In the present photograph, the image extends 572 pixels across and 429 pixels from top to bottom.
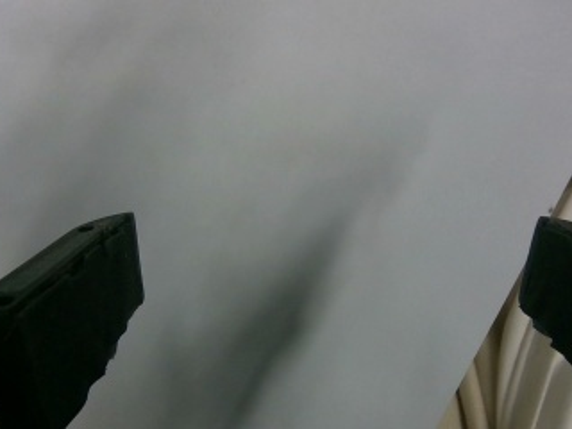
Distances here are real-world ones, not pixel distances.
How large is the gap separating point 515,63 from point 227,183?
135mm

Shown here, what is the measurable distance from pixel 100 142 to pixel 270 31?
0.075 meters

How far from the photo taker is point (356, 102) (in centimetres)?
15.4

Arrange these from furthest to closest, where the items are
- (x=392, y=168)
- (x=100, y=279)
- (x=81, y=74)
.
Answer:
(x=392, y=168)
(x=81, y=74)
(x=100, y=279)

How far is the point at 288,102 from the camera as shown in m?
0.149

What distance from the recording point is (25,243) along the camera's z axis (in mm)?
134

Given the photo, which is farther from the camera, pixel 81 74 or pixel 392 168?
pixel 392 168

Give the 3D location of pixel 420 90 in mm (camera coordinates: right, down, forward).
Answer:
(56, -51, 159)

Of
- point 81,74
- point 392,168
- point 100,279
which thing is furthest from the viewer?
point 392,168

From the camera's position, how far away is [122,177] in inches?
5.47

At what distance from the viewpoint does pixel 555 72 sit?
16.9 centimetres

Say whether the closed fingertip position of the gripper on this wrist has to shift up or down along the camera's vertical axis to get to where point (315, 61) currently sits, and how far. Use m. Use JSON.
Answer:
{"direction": "up", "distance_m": 0.067}

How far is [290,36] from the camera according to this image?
5.85 inches

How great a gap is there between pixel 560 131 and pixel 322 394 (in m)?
0.155

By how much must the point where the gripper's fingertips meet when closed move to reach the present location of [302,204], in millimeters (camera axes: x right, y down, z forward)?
(-6, -11, 38)

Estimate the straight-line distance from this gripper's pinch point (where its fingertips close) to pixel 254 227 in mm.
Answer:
42

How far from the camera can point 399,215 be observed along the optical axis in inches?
6.23

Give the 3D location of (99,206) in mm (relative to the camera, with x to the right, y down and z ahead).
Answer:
(-66, -3, 138)

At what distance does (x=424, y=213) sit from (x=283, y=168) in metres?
0.062

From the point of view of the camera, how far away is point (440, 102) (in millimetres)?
160

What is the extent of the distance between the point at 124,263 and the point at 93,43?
94 millimetres

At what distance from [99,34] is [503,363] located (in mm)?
249

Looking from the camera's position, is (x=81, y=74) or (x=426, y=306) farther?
(x=426, y=306)

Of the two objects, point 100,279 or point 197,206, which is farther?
point 197,206

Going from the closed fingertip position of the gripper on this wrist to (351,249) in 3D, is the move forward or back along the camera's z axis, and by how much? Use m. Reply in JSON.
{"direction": "forward", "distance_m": 0.042}

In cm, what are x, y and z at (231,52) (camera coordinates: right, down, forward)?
(-2.0, -6.0, 14.5)

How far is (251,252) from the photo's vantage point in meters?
0.148
